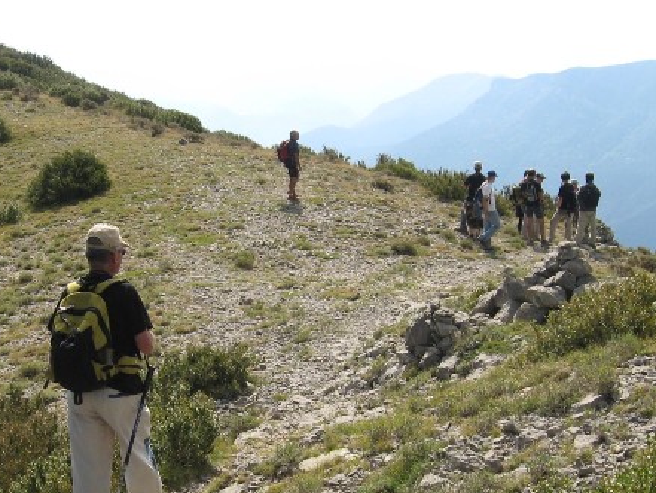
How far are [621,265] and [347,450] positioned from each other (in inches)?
444

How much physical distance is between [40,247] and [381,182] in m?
14.0

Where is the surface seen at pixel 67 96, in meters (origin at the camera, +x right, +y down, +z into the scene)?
(-16.99, -9.75, 47.62)

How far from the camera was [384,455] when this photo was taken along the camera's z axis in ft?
25.6

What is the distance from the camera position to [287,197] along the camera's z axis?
28032 mm

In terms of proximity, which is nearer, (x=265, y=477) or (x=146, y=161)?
(x=265, y=477)

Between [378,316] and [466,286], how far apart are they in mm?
2679

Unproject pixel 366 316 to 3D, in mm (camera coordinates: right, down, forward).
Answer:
(845, 1570, 16331)

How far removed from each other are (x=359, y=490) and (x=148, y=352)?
8.27 feet

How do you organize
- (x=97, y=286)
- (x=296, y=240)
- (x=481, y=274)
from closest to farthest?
(x=97, y=286)
(x=481, y=274)
(x=296, y=240)

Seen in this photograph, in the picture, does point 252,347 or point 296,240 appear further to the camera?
point 296,240

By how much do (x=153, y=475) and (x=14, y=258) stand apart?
18214mm

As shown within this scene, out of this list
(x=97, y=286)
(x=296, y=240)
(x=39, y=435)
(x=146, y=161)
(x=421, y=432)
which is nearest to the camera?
(x=97, y=286)

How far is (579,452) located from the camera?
6514 millimetres

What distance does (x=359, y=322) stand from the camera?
15.9 metres

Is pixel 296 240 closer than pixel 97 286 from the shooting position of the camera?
No

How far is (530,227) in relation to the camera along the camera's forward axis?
23364 mm

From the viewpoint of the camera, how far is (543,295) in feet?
37.7

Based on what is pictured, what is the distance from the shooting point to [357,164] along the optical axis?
3514 centimetres

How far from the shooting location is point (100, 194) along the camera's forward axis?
93.3 feet

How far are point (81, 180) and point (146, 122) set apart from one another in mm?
14276

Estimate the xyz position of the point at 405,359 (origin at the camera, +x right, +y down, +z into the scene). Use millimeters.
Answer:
(1192, 1767, 11395)

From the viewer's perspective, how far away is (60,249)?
22890mm
